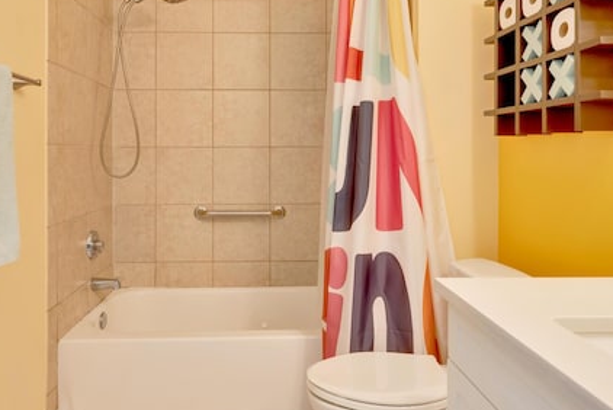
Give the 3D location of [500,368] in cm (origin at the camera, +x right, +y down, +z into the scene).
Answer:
(31, 26, 86)

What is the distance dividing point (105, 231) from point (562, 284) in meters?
2.23

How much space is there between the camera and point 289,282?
9.65 ft

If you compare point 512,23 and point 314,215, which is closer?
point 512,23

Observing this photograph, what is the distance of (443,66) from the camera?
2.05 metres

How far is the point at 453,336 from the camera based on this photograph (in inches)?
41.9

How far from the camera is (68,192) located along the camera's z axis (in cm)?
220

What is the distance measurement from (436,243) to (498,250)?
29 centimetres

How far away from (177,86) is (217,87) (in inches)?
8.3

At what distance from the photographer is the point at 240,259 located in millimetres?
2923

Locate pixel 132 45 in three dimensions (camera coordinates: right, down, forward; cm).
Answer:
(-93, -86, 280)

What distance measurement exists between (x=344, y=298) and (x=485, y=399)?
1.07 m

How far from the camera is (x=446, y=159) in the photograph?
6.83 feet

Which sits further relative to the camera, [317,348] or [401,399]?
[317,348]

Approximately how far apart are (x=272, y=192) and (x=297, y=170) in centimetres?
18

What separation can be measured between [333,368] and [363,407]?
8.5 inches

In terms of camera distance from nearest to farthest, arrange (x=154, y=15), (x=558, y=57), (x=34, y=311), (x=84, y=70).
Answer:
(x=558, y=57) < (x=34, y=311) < (x=84, y=70) < (x=154, y=15)

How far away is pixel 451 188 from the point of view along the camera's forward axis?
209 centimetres

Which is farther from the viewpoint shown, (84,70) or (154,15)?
(154,15)

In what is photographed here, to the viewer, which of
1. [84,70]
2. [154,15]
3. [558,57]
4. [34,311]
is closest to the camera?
[558,57]

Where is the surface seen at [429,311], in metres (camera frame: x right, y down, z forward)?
(0.45, 0.39, 1.97)

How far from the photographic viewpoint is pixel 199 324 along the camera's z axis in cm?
282

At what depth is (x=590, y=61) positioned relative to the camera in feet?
4.49
